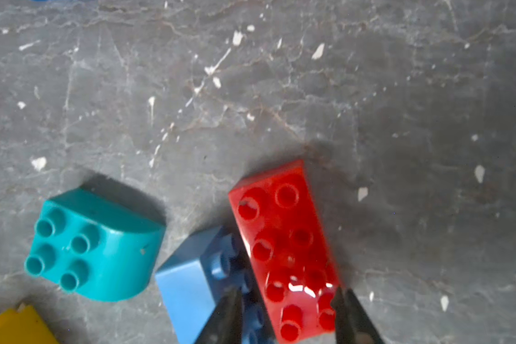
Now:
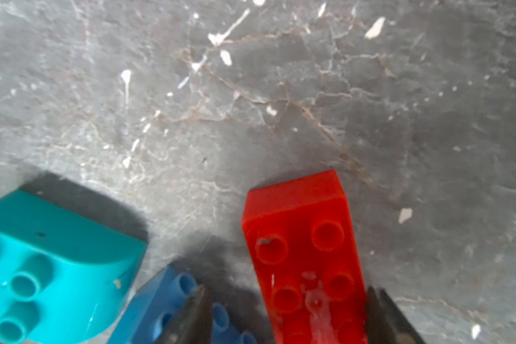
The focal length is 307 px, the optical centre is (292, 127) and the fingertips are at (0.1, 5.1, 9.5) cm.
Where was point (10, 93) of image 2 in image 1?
[78, 119]
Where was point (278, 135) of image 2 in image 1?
[257, 135]
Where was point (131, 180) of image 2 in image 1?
[154, 176]
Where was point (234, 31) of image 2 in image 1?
[222, 63]
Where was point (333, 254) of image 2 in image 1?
[295, 213]
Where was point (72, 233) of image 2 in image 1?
[113, 212]
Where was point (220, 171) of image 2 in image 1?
[217, 165]
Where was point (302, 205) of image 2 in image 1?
[271, 178]
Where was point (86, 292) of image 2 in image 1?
[122, 255]
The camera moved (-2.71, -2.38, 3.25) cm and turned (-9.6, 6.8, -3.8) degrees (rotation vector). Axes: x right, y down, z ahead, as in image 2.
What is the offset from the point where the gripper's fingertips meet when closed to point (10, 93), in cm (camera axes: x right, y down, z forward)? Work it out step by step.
Match in image 1: (78, 119)
Lens distortion: small
Without the rotation = (78, 119) rotated by (9.6, -6.8, 3.8) degrees = (15, 46)
Parallax in y = 46 − 93 = -47 px
Pixels from centre = 46 − 127 = -81 px
Depth = (focal length × move down − pixels from centre × move ahead) ÷ parallax = (307 × (-2.38) − (-81) × 3.25) ÷ (-47) = (-730.66 − (-263.25)) ÷ (-47) = -467.41 ÷ (-47) = 9.9 cm
Right of the camera = (x − centre x) × depth ÷ focal length = (10 − 292) × 9.9 ÷ 307 = -9.1 cm
Down from the camera = (y − centre y) × depth ÷ focal length = (93 − 127) × 9.9 ÷ 307 = -1.1 cm
Offset = (right, down, depth) − fingertips = (-9.1, -1.1, 9.9) − (0.1, 5.1, 9.5) = (-9.2, -6.2, 0.4) cm
Between the fingers? no
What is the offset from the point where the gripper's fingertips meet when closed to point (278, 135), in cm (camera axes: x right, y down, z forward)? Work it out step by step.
Match in image 1: (257, 135)
Lens distortion: small
Without the rotation = (257, 135) rotated by (9.6, -6.8, 3.8) degrees = (220, 79)
Parallax in x = 220 − 278 = -58 px
Pixels from centre = 220 − 292 = -72 px
Depth = (focal length × move right − pixels from centre × move ahead) ÷ parallax = (307 × (-2.71) − (-72) × 3.25) ÷ (-58) = (-831.97 − (-234)) ÷ (-58) = -597.97 ÷ (-58) = 10.3 cm
Right of the camera = (x − centre x) × depth ÷ focal length = (278 − 292) × 10.3 ÷ 307 = -0.5 cm
Down from the camera = (y − centre y) × depth ÷ focal length = (135 − 127) × 10.3 ÷ 307 = 0.3 cm
Offset = (right, down, depth) − fingertips = (-0.5, 0.3, 10.3) − (0.1, 5.1, 9.5) = (-0.6, -4.8, 0.8) cm
Between the fingers? no
